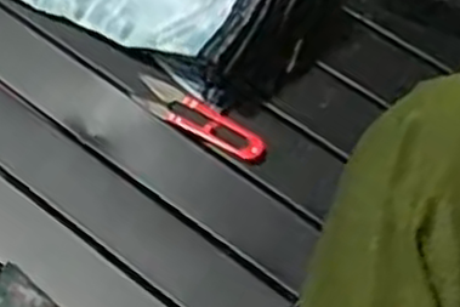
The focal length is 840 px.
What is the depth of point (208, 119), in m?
0.653
